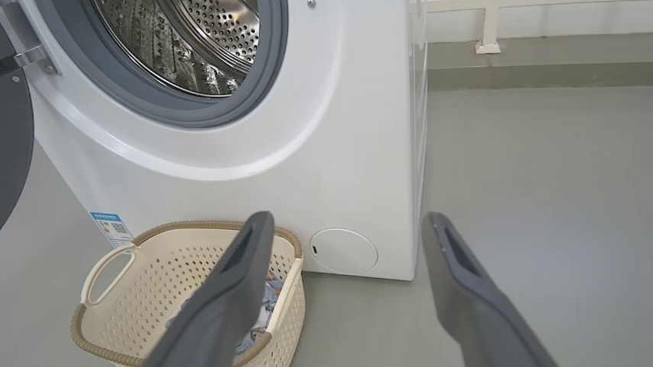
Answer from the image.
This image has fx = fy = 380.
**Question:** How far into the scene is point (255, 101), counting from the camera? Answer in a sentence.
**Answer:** The camera is 460 millimeters from point (255, 101).

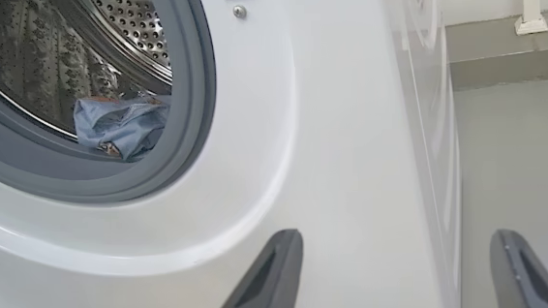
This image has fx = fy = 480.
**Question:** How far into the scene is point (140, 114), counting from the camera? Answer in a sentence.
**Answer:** The camera is 502 millimeters from point (140, 114).

